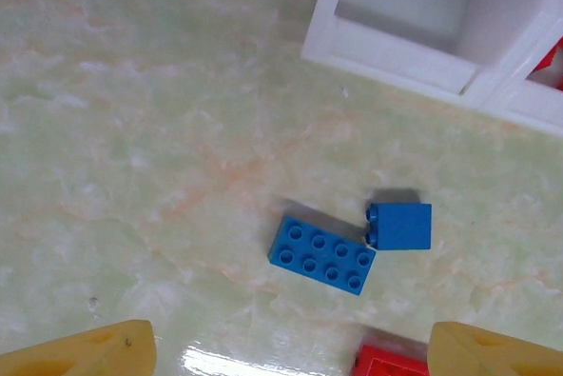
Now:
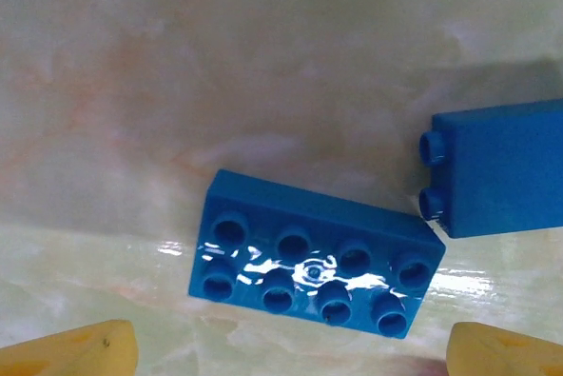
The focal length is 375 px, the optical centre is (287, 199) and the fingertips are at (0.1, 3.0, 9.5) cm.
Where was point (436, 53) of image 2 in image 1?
[372, 180]
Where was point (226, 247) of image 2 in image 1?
[293, 240]
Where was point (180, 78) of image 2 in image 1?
[276, 176]
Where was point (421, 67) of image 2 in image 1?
[367, 184]
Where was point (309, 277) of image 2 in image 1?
[323, 258]
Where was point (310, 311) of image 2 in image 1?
[321, 274]
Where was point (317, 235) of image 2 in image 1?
[328, 239]
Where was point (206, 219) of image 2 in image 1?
[286, 228]
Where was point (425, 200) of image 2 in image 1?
[368, 235]
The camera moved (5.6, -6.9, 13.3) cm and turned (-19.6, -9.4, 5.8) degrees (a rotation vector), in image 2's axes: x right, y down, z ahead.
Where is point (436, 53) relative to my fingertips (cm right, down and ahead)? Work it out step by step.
Same point in image 1: (372, 180)
Lens distortion: small
With the camera's turn undone = (372, 180) rotated by (19.6, 9.4, -5.8) degrees = (441, 25)
Disparity in y = 25 − 53 = -28 px
Pixels from centre = 25 − 199 = -174 px
Depth = (focal length × move down − pixels from centre × move ahead) ÷ disparity = (375 × (-6.9) − (-174) × 13.3) ÷ (-28) = (-2587.5 − (-2314.2)) ÷ (-28) = -273.3 ÷ (-28) = 9.8 cm
Right of the camera = (x − centre x) × depth ÷ focal length = (436 − 287) × 9.8 ÷ 375 = 3.9 cm
Down from the camera = (y − centre y) × depth ÷ focal length = (53 − 199) × 9.8 ÷ 375 = -3.8 cm
From the fingertips = (right, down, depth) − fingertips = (3.9, -3.8, 9.8) − (0.1, 3.0, 9.5) = (3.8, -6.8, 0.3) cm
Between the fingers? no
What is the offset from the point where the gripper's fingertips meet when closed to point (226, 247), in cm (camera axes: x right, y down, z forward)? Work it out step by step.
Same point in image 1: (293, 240)
Lens distortion: small
With the camera's turn undone = (293, 240) rotated by (19.6, 9.4, -5.8) degrees = (354, 105)
Disparity in y = 105 − 247 = -142 px
Pixels from centre = 105 − 199 = -94 px
Depth = (focal length × move down − pixels from centre × move ahead) ÷ disparity = (375 × (-6.9) − (-94) × 13.3) ÷ (-142) = (-2587.5 − (-1250.2)) ÷ (-142) = -1337.3 ÷ (-142) = 9.4 cm
Right of the camera = (x − centre x) × depth ÷ focal length = (226 − 287) × 9.4 ÷ 375 = -1.5 cm
Down from the camera = (y − centre y) × depth ÷ focal length = (247 − 199) × 9.4 ÷ 375 = 1.2 cm
From the fingertips = (right, down, depth) − fingertips = (-1.5, 1.2, 9.4) − (0.1, 3.0, 9.5) = (-1.6, -1.8, -0.1) cm
Between the fingers? maybe
